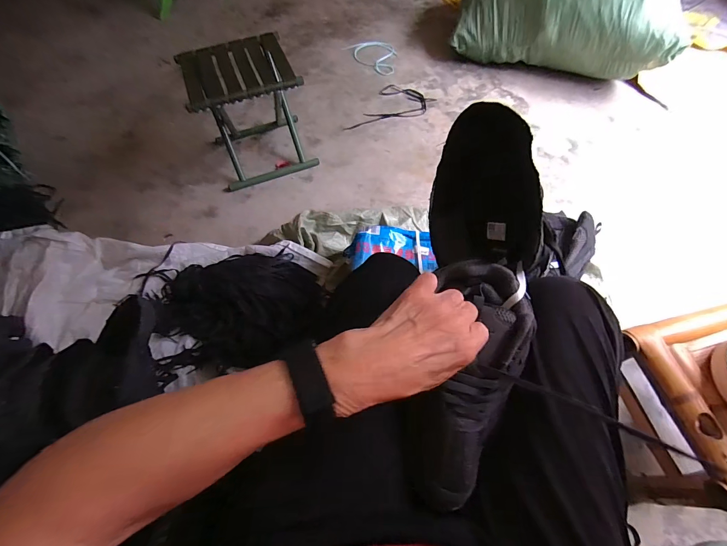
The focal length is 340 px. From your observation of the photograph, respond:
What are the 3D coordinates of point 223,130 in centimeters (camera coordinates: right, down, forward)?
(-44.3, -45.0, 107.5)

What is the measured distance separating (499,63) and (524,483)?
1.586 m

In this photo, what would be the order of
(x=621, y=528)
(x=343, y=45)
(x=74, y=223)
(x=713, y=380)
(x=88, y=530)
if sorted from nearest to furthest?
(x=88, y=530)
(x=621, y=528)
(x=713, y=380)
(x=74, y=223)
(x=343, y=45)

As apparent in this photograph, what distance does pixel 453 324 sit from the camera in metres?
0.276

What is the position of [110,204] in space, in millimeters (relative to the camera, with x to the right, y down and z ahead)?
(-863, -235, 1164)

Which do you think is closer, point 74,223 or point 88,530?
point 88,530

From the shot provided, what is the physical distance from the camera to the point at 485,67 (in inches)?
55.99

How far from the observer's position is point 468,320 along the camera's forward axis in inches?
11.70

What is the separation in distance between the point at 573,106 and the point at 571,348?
4.307 feet

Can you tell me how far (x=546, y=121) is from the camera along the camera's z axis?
4.120ft

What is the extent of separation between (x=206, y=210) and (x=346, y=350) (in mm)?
961

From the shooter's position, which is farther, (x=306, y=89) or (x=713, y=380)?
(x=306, y=89)

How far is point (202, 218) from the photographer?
1041mm

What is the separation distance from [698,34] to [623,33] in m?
0.885

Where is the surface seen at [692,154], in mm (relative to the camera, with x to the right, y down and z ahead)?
(1103, -396, 1144)

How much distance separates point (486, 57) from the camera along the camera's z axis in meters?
1.370

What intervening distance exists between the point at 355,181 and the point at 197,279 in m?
0.585

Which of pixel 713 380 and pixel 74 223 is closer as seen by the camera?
pixel 713 380

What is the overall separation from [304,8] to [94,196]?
4.437 feet

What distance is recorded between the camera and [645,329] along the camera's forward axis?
59.2cm

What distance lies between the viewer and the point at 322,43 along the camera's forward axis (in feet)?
5.077

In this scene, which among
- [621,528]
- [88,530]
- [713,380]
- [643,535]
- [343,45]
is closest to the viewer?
[88,530]

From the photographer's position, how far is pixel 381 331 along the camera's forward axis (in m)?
0.262
